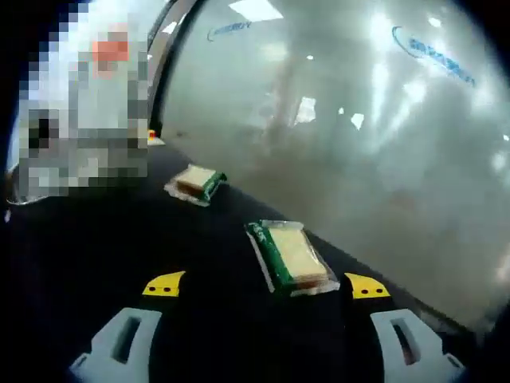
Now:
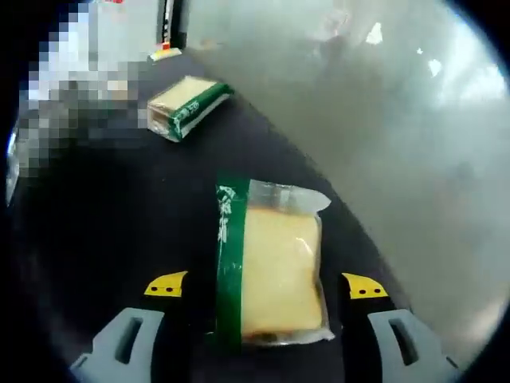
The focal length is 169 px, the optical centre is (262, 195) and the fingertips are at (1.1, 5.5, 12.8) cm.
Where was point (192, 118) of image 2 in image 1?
[211, 192]
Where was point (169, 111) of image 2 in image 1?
[196, 186]
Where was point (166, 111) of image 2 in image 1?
[195, 186]
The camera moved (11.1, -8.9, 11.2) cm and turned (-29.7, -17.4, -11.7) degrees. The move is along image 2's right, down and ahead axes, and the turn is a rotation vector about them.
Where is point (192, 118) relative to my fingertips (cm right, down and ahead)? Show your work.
Match in image 1: (211, 192)
Lens distortion: too large to triangulate
Depth ≈ 19.7 cm
Right of the camera ≈ -9.5 cm
Down from the camera ≈ -10.4 cm
From the fingertips = (right, down, depth) - fingertips = (-9.5, -10.4, 19.7) - (1.1, 5.5, 12.8) = (-10.6, -15.9, 6.9) cm
Would closing now pinch that exact spot? no
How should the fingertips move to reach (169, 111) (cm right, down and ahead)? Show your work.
Match in image 1: (196, 186)
Lens distortion: too large to triangulate
Depth ≈ 17.9 cm
Right of the camera ≈ -12.4 cm
Down from the camera ≈ -11.2 cm
From the fingertips = (right, down, depth) - fingertips = (-12.4, -11.2, 17.9) - (1.1, 5.5, 12.8) = (-13.5, -16.7, 5.1) cm
Would closing now pinch that exact spot? no
